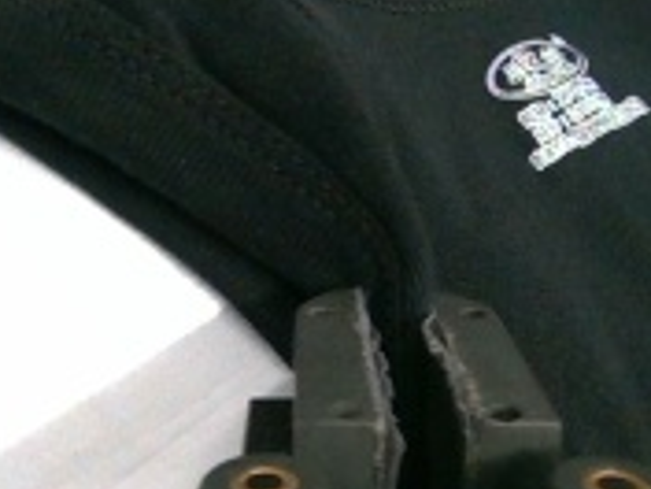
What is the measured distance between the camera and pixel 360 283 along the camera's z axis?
0.099 metres

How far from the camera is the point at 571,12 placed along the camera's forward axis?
164 millimetres

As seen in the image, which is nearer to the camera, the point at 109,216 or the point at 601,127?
the point at 109,216

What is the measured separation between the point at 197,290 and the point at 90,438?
0.024 meters

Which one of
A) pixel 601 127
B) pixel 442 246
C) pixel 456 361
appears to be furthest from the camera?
pixel 601 127

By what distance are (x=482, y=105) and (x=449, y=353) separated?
2.43 inches

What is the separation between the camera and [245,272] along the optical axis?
9.4cm

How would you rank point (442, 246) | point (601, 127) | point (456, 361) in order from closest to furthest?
point (456, 361) → point (442, 246) → point (601, 127)

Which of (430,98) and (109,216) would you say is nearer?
(109,216)

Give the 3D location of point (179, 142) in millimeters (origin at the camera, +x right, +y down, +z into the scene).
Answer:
(-17, -12, 97)

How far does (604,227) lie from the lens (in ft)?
0.428

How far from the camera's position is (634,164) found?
0.473 ft

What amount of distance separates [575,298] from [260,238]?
51 millimetres

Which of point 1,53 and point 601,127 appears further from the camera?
point 601,127

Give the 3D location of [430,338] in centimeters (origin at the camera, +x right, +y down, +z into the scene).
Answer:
(1.2, 1.1, 9.0)

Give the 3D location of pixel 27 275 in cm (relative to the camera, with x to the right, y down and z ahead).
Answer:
(-3.9, 0.4, 10.3)

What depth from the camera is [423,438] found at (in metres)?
0.087

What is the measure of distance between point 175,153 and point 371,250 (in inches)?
1.03

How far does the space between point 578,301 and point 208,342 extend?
0.057 meters

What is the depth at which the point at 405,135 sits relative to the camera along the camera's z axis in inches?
4.79

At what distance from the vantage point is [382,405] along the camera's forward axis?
7.8 centimetres

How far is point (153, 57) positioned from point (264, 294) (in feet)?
0.104

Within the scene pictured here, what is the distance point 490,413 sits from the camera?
0.075 metres
